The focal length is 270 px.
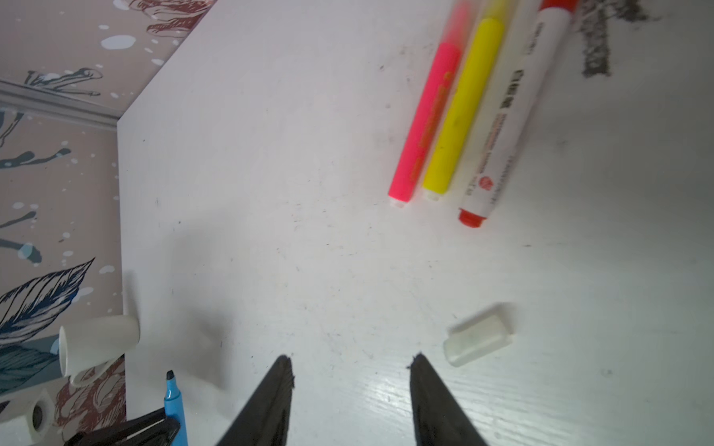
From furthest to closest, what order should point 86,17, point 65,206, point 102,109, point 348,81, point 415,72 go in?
1. point 102,109
2. point 65,206
3. point 86,17
4. point 348,81
5. point 415,72

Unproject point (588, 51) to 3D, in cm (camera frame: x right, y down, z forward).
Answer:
(11.5, -8.0, 13.5)

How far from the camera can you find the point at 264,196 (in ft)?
0.942

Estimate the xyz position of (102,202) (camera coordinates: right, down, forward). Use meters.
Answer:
(-0.616, -0.046, 0.627)

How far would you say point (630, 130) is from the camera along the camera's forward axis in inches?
5.01

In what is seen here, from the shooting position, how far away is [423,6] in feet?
0.598

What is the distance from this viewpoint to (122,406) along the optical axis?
2.062 feet

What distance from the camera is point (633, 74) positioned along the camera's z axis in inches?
4.96

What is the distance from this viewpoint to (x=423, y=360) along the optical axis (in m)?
0.092

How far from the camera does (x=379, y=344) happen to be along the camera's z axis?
20.8cm

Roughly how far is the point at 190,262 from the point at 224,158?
164mm

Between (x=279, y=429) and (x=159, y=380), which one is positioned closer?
(x=279, y=429)

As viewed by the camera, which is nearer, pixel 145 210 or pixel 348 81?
pixel 348 81

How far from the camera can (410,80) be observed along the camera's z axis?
0.189 meters

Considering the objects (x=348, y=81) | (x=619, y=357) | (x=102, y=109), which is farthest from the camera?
(x=102, y=109)

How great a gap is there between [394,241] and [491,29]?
0.433 feet

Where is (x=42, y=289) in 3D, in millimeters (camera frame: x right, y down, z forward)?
(-657, 129, 542)

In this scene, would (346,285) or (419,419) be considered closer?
(419,419)

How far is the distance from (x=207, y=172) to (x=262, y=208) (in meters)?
0.133

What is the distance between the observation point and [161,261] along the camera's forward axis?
1.504 ft

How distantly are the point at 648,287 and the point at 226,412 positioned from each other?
0.412m

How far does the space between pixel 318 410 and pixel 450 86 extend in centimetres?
26.8

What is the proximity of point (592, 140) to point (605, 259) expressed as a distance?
0.055m
